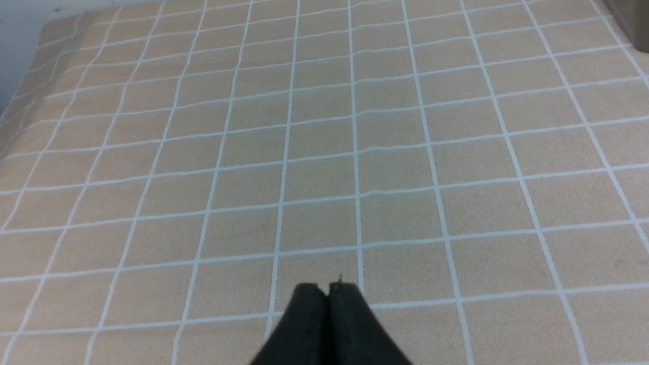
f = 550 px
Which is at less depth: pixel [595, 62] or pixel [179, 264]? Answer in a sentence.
Between pixel [595, 62] and pixel [179, 264], the one more in the foreground is pixel [179, 264].

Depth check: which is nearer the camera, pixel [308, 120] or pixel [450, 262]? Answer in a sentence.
Weighing pixel [308, 120] against pixel [450, 262] for camera distance, the nearer is pixel [450, 262].

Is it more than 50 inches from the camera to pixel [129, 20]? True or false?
False

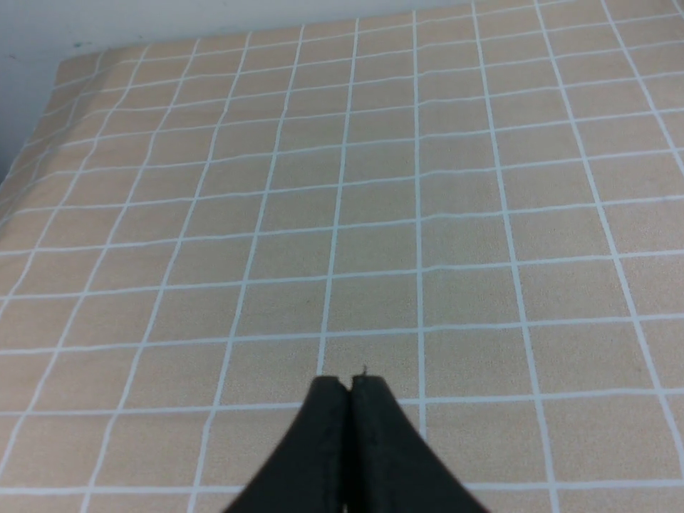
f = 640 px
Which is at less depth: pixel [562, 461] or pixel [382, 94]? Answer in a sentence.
Between pixel [562, 461] and pixel [382, 94], the one more in the foreground is pixel [562, 461].

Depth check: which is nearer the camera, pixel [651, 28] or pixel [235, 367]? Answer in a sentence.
Weighing pixel [651, 28] against pixel [235, 367] for camera distance, the nearer is pixel [235, 367].

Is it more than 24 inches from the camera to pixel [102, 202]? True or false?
False

